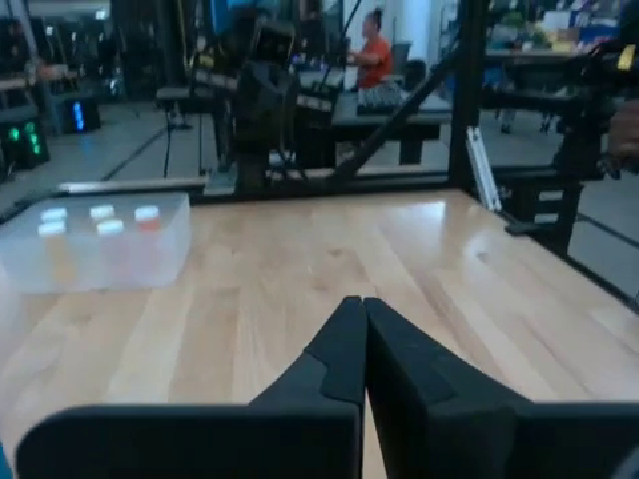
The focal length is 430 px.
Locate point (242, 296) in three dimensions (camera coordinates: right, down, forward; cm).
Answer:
(-7.9, 5.8, 44.5)

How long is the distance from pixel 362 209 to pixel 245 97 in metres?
0.254

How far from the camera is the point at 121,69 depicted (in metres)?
4.525

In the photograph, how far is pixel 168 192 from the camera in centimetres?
75.3

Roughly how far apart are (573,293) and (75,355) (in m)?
0.468

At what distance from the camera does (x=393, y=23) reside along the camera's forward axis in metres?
3.956

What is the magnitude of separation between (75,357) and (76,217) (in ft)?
0.733

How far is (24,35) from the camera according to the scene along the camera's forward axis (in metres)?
4.177

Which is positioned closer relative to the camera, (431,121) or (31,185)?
(431,121)

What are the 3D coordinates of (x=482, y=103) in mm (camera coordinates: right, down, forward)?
(272, -228, 716)

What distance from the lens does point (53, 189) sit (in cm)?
75.2

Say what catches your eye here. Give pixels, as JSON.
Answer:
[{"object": "clear bin", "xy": [92, 240]}]

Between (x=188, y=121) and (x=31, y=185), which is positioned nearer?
(x=188, y=121)

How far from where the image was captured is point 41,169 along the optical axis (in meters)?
3.828

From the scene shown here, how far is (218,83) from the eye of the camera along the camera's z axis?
51.4 cm

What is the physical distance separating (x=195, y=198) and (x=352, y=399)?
68.2 cm

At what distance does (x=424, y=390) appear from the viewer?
0.061m

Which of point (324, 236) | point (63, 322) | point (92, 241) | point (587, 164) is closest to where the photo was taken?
point (63, 322)
